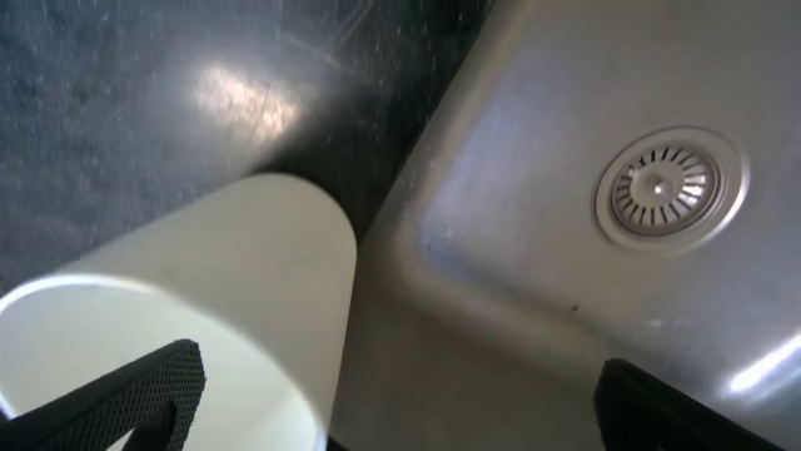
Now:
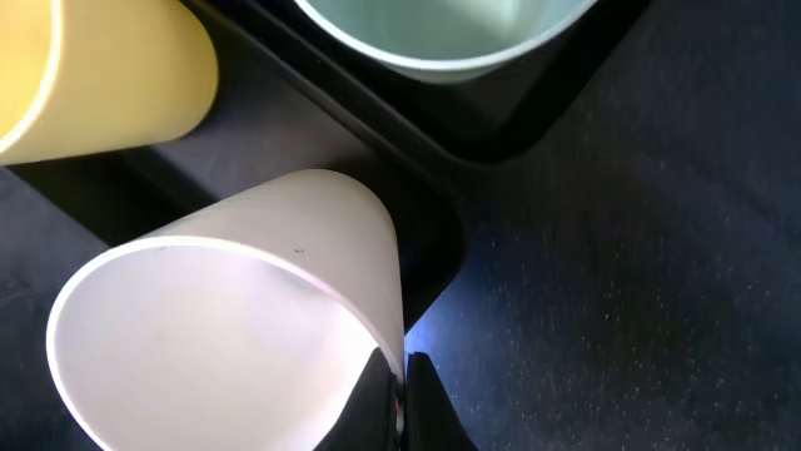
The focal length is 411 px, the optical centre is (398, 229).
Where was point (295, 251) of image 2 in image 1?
moved
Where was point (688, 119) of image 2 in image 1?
out of view
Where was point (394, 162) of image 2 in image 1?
out of view
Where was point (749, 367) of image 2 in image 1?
out of view
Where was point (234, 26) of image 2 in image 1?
out of view
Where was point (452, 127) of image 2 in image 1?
out of view
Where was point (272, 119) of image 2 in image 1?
out of view
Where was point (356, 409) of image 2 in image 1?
on the gripper
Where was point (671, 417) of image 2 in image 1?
out of view
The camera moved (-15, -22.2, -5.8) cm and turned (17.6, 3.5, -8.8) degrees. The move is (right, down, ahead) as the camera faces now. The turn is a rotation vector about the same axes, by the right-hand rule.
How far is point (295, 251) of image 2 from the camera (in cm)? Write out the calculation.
Same point in image 1: it moved, so can't triangulate
Estimated depth ≈ 7.9 cm
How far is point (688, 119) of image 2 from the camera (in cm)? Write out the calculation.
Same point in image 1: out of view, so can't triangulate
Estimated depth ≈ 15.4 cm
